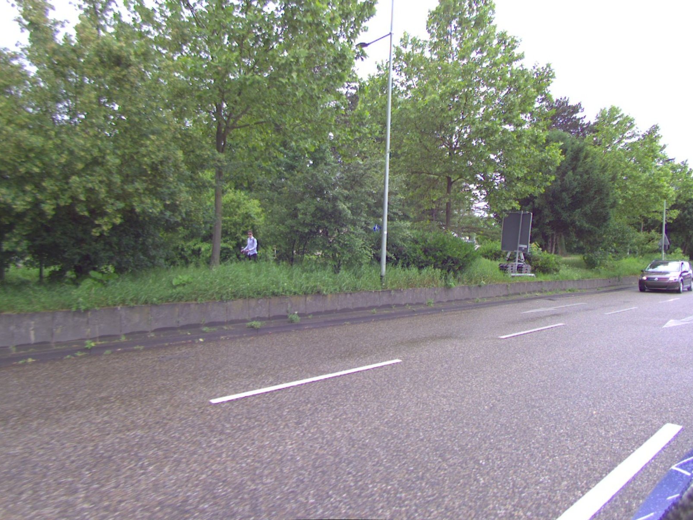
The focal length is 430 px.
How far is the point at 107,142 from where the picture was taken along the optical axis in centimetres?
671

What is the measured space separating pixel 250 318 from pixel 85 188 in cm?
391

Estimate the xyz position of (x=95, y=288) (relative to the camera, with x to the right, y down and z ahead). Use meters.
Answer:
(-4.38, 0.48, 7.44)

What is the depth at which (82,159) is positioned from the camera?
684 cm

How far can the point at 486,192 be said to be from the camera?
16.4 metres

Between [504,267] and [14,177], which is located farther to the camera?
[504,267]

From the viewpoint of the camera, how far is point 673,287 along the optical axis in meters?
21.4

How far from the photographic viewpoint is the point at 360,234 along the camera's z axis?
39.7 ft

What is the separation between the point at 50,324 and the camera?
22.3 ft

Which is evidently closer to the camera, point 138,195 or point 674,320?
point 138,195

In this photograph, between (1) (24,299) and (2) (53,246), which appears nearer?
(1) (24,299)

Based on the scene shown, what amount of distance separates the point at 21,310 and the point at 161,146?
3.30 meters

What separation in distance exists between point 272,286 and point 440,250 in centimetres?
668

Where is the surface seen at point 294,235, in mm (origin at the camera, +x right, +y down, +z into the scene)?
(-1433, -642, 11759)

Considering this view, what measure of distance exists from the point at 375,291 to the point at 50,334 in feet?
24.2

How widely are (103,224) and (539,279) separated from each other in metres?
16.5

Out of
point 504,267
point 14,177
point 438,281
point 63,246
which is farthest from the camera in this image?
point 504,267

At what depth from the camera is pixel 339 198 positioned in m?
11.2

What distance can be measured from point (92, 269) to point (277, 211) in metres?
5.09

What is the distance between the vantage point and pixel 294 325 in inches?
368

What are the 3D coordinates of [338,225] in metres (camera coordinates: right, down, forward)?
(-0.23, -0.90, 11.74)

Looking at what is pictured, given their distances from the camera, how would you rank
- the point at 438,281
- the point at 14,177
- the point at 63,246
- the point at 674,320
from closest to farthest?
the point at 14,177, the point at 63,246, the point at 674,320, the point at 438,281

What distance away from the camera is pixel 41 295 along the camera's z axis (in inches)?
270
